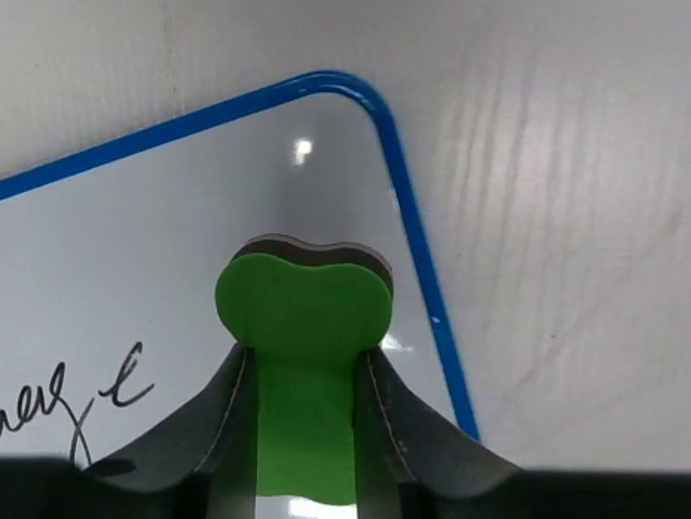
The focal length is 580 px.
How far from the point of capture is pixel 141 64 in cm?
16.8

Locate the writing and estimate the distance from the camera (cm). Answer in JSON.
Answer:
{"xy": [30, 409], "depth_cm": 20.3}

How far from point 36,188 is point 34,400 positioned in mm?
79

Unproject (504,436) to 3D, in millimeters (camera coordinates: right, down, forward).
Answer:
(53, 59, 193)

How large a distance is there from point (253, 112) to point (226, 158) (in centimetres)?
1.6

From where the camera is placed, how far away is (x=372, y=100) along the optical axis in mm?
166

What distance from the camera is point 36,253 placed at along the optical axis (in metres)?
0.186

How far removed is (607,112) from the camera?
163 mm

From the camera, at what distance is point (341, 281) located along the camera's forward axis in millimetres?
133

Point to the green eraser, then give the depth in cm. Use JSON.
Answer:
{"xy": [303, 310], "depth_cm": 13.6}

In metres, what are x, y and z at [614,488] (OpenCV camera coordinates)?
(0.015, 0.013, 0.033)

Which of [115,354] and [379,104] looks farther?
[115,354]

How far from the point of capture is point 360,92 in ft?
0.543

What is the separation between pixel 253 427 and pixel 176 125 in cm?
10.1

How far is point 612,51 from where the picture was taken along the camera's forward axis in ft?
0.521

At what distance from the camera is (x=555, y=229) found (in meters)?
0.173

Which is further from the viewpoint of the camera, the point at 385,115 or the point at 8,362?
the point at 8,362

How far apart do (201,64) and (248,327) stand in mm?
80
